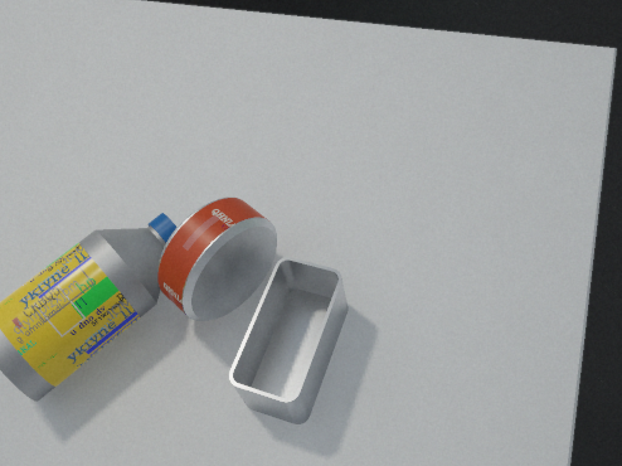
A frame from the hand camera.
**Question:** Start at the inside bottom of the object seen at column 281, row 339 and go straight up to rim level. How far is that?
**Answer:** 4.4 cm

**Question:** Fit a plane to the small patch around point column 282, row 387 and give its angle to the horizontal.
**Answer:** 0°

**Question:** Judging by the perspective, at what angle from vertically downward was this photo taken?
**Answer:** 32°

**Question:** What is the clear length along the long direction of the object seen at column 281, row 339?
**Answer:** 9.0 cm

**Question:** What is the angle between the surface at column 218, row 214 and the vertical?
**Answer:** 71°

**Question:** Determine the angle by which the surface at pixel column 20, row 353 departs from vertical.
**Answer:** 52°

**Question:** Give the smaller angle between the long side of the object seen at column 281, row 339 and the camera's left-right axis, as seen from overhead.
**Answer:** 70°

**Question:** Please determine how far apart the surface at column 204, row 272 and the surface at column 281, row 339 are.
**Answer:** 8.1 cm

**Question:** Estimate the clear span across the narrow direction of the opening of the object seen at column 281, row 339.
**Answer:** 4.2 cm

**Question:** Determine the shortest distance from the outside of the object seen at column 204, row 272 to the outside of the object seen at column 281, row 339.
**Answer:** 1.7 cm

